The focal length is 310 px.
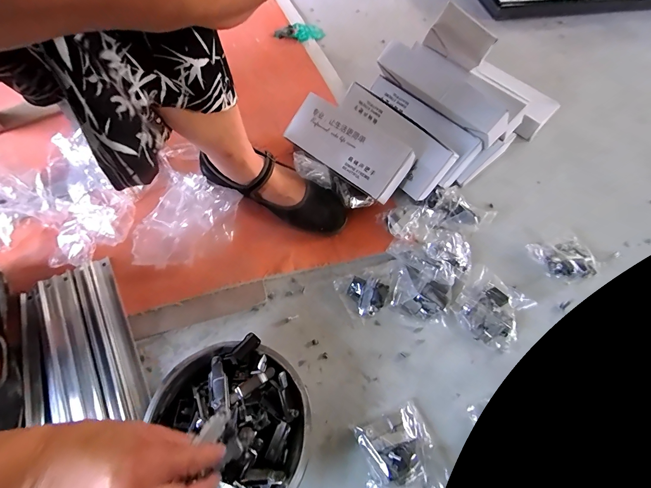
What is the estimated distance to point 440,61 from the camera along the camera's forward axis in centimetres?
52.7

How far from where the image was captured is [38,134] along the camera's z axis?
57.2 cm

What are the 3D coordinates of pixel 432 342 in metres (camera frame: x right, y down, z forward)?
(0.152, 0.139, 0.441)

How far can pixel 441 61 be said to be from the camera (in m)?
0.53

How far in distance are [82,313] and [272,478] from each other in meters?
0.32

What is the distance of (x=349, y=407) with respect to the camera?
1.316 ft

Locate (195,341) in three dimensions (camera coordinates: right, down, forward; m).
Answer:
(-0.179, 0.135, 0.430)

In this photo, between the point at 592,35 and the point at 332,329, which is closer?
the point at 332,329

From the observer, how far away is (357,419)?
39.4 centimetres

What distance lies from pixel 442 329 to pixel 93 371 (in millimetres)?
461

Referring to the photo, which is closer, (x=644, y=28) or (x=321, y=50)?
(x=321, y=50)

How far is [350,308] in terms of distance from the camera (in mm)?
462

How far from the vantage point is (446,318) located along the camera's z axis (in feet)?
1.47

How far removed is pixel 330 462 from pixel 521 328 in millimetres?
327

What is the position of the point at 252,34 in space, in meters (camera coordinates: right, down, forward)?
(-0.170, -0.489, 0.728)

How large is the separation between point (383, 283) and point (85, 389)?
40.2cm

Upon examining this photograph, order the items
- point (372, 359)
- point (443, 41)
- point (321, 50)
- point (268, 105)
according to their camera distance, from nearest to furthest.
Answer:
1. point (372, 359)
2. point (443, 41)
3. point (268, 105)
4. point (321, 50)

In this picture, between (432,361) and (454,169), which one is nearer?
(432,361)

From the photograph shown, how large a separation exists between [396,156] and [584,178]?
0.42 m

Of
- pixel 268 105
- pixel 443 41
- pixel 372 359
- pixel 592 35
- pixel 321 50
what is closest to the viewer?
pixel 372 359

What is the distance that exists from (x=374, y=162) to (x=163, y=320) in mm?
384

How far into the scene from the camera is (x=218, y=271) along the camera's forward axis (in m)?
0.46

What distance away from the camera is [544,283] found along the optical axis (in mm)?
487
